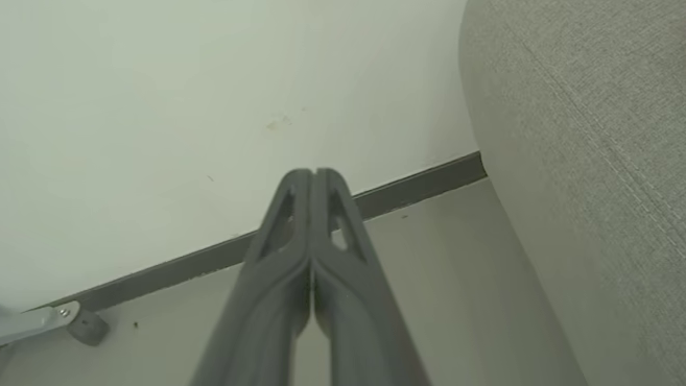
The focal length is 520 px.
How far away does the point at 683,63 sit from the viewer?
260mm

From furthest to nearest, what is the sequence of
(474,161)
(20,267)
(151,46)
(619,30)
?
1. (20,267)
2. (474,161)
3. (151,46)
4. (619,30)

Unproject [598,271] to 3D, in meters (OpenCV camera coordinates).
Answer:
(0.137, 0.042, 0.275)

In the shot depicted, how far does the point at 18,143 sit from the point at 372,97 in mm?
474

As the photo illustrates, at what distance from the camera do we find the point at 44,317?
82.8 centimetres

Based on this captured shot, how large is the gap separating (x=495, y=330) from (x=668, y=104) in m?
0.38

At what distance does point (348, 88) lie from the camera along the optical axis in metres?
0.63

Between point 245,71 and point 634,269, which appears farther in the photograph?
point 245,71

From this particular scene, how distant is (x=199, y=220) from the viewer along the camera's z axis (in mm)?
775

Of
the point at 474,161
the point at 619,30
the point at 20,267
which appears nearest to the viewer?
the point at 619,30

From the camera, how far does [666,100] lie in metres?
0.26

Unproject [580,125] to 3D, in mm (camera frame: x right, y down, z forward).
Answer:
(137, -39, 294)

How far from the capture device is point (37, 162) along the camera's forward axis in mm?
690

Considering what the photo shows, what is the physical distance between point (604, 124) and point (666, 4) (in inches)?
3.37

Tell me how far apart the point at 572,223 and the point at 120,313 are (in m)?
0.78

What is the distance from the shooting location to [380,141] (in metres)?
0.69

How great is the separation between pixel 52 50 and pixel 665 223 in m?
0.63

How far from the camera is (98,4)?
55.2 cm

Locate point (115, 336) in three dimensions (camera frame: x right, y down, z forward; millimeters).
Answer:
(-367, 233, 834)

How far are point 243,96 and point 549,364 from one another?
45.9 centimetres

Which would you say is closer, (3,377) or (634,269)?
(634,269)

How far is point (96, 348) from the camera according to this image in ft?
2.73
